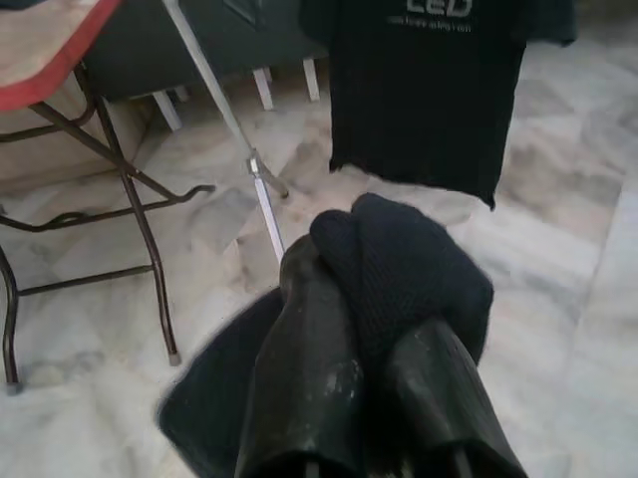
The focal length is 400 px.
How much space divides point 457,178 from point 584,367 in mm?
453

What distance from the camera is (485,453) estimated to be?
0.212 ft

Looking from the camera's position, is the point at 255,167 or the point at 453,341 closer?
the point at 453,341

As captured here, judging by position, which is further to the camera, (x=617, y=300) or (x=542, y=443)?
(x=617, y=300)

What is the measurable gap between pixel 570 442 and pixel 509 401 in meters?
0.111

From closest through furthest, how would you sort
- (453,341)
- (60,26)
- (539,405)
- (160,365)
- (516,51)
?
1. (453,341)
2. (60,26)
3. (516,51)
4. (539,405)
5. (160,365)

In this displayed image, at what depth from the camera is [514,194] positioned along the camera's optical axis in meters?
1.105

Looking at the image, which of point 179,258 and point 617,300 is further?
point 179,258

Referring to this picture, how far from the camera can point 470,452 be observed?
0.215ft

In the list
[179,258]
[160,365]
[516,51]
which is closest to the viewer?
[516,51]

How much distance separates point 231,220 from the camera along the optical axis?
1211mm

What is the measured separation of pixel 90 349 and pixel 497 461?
1.108 metres

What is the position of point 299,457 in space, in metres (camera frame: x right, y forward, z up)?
(-0.004, 0.064, -0.036)

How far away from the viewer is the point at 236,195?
1.287 metres

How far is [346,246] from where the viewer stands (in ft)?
0.252

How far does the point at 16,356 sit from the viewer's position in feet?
3.230

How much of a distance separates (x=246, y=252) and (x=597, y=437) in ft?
2.843

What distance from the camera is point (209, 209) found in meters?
1.260

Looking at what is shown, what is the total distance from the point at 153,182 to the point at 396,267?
958mm

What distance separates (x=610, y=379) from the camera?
76.6cm

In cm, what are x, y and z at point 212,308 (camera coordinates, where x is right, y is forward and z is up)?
(-27.7, 99.7, -18.2)

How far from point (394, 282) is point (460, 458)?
0.031 meters

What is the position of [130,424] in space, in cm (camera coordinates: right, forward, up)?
(-41.1, 83.6, -40.2)
